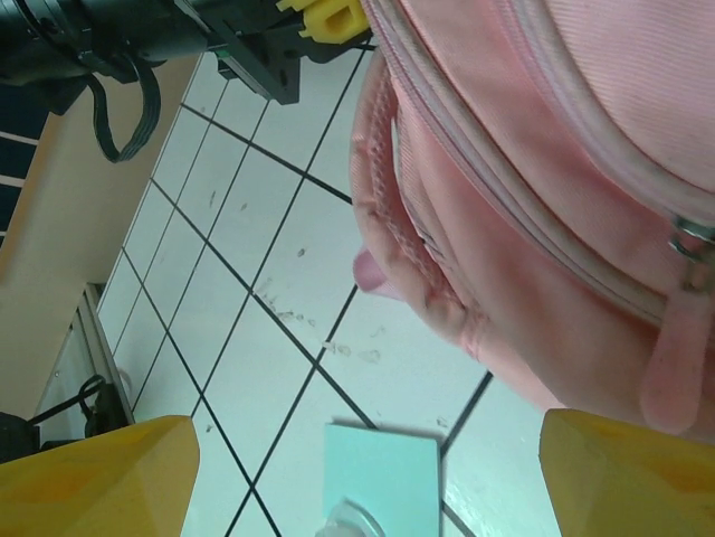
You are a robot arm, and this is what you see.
(1) What's the camera depth reading for the point at (x=215, y=34)?
[A] 0.07 m [B] 0.15 m
Solution: [B] 0.15 m
(2) Estimate depth: the point at (x=80, y=213).
[A] 2.29 m [B] 4.53 m [C] 1.16 m [D] 0.59 m
Solution: [D] 0.59 m
(3) which one is more distant the point at (x=384, y=307) or the point at (x=205, y=225)
[A] the point at (x=205, y=225) [B] the point at (x=384, y=307)
Solution: [A] the point at (x=205, y=225)
(4) Which of these two is further from the camera: the point at (x=265, y=350), the point at (x=446, y=404)?
[A] the point at (x=265, y=350) [B] the point at (x=446, y=404)
Solution: [A] the point at (x=265, y=350)
(5) What is the direct line distance between the point at (x=265, y=350) and the point at (x=446, y=404)?
[A] 0.07 m [B] 0.03 m [C] 0.15 m
Solution: [C] 0.15 m
(6) What depth would a depth sensor at the camera report for the point at (x=169, y=33)?
[A] 0.15 m [B] 0.08 m
Solution: [A] 0.15 m
(7) If I drew a straight line from the point at (x=205, y=225) to the point at (x=80, y=213), how long would it be?
[A] 0.28 m [B] 0.51 m
Solution: [A] 0.28 m
